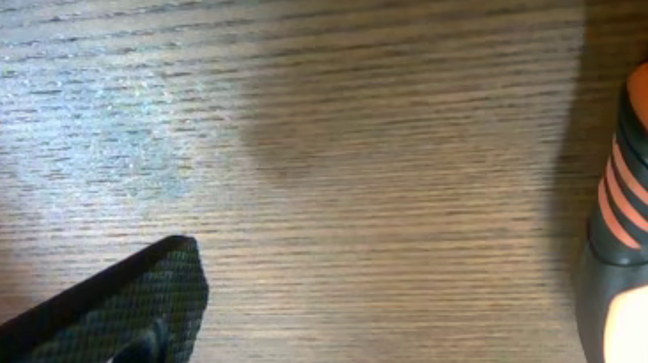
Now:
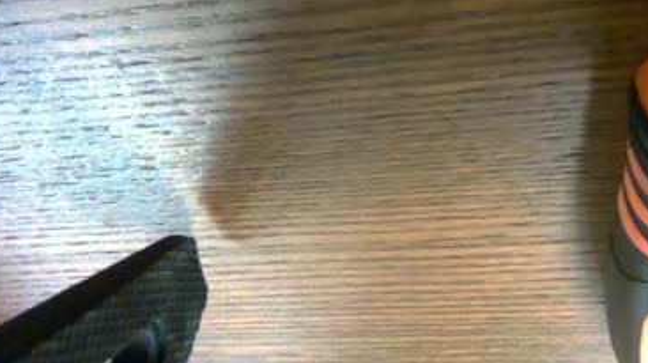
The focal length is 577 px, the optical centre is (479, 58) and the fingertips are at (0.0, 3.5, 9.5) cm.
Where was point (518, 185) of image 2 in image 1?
[519, 183]
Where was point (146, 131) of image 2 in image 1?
[184, 135]
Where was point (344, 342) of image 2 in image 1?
[359, 327]
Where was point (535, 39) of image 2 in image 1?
[534, 55]
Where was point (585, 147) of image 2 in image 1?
[579, 150]
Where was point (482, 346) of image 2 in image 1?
[486, 331]
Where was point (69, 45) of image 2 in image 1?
[119, 58]
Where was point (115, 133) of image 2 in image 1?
[157, 136]
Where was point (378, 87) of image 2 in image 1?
[394, 96]
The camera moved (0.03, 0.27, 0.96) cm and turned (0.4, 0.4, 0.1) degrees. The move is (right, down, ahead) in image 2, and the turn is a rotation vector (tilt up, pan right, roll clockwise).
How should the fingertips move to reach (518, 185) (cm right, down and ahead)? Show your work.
Same point in image 1: (519, 183)
Lens distortion: small
With the camera's turn undone = (519, 183) rotated by (-0.4, -0.4, -0.1) degrees = (515, 187)
Disparity in x = 515 − 518 = -3 px, too small to triangulate
Depth ≈ 9.1 cm
Right of the camera = (x − centre x) × depth ÷ focal length = (518 − 479) × 9.1 ÷ 577 = 0.6 cm
Down from the camera = (y − centre y) × depth ÷ focal length = (185 − 58) × 9.1 ÷ 577 = 2.0 cm
From the fingertips = (right, down, depth) − fingertips = (0.6, 2.0, 9.1) − (0.0, 3.5, 9.5) = (0.6, -1.5, -0.4) cm
If I closed now, would that point be between the fingertips? maybe
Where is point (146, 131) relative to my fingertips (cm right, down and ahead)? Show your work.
Same point in image 1: (184, 135)
Lens distortion: small
With the camera's turn undone = (184, 135) rotated by (-0.4, -0.4, -0.1) degrees = (179, 140)
Disparity in x = 179 − 146 = 33 px
Pixels from centre = 179 − 479 = -300 px
Depth = (focal length × move right − pixels from centre × move ahead) ÷ disparity = (577 × 0.03 − (-300) × 0.96) ÷ 33 = (17.31 − (-288)) ÷ 33 = 305.31 ÷ 33 = 9.3 cm
Right of the camera = (x − centre x) × depth ÷ focal length = (146 − 479) × 9.3 ÷ 577 = -5.4 cm
Down from the camera = (y − centre y) × depth ÷ focal length = (131 − 58) × 9.3 ÷ 577 = 1.2 cm
From the fingertips = (right, down, depth) − fingertips = (-5.4, 1.2, 9.3) − (0.0, 3.5, 9.5) = (-5.4, -2.3, -0.2) cm
If I closed now, would that point be between the fingertips? no
